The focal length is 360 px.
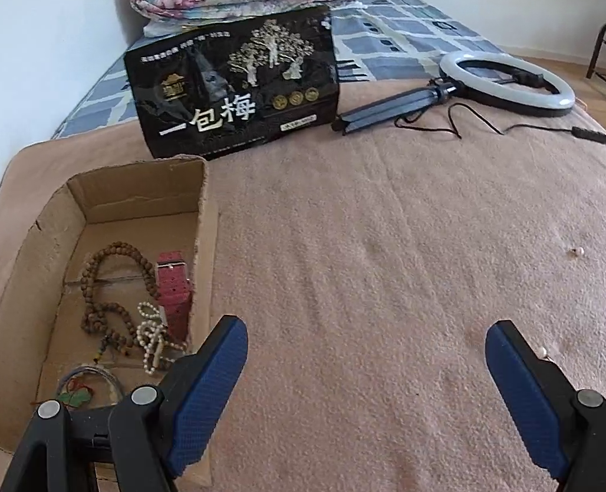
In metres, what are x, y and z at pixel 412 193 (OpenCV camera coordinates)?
(0.108, -0.052, 0.346)

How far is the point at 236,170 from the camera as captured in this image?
15.37 inches

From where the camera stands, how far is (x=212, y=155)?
1.338ft

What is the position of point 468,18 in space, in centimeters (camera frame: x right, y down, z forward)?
(76.2, -111.0, 137.4)

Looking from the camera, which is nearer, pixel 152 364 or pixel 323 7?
pixel 152 364

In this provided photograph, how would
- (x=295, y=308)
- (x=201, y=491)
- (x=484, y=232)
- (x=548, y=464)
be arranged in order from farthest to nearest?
(x=484, y=232) > (x=295, y=308) > (x=201, y=491) > (x=548, y=464)

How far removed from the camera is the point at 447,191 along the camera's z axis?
34.5 cm

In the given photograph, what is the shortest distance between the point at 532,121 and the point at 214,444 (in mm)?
548

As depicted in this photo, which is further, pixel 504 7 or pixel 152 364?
pixel 504 7

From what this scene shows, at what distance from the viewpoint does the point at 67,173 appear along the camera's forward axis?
422 millimetres

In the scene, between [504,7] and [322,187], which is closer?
[322,187]

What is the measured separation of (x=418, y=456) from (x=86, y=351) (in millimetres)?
257

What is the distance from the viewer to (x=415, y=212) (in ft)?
1.071

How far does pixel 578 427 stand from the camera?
0.185 ft

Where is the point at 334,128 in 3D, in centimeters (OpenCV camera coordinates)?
(3.5, -14.1, 41.9)

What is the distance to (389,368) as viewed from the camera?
23.1 cm

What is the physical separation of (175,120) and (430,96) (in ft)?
1.091

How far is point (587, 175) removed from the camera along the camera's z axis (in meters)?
0.347

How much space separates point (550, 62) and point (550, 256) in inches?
75.58

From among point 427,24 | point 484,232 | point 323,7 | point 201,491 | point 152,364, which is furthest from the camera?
point 427,24

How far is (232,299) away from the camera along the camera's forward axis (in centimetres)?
28.1

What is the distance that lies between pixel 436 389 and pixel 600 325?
158mm

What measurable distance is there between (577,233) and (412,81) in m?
0.364
